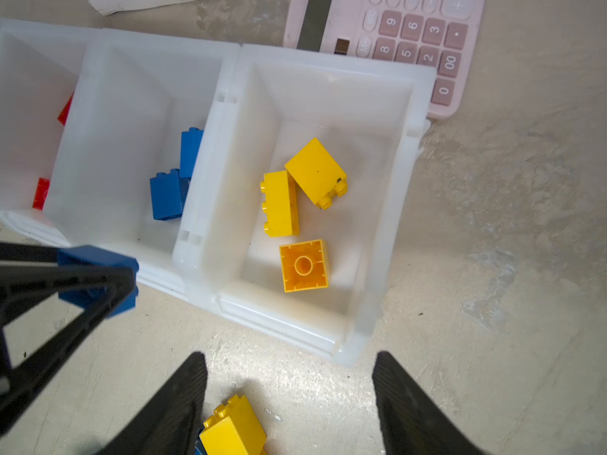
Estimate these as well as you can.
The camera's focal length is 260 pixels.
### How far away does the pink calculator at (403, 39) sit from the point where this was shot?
0.206 meters

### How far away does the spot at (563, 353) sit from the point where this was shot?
0.192 meters

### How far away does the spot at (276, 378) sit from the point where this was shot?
0.226 meters

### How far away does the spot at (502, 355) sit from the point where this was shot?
0.199 meters

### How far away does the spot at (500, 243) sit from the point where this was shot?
0.203 meters

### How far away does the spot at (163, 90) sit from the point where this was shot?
0.239 meters

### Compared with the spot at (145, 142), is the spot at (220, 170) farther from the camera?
no

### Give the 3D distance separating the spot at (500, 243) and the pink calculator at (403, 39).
0.167 meters

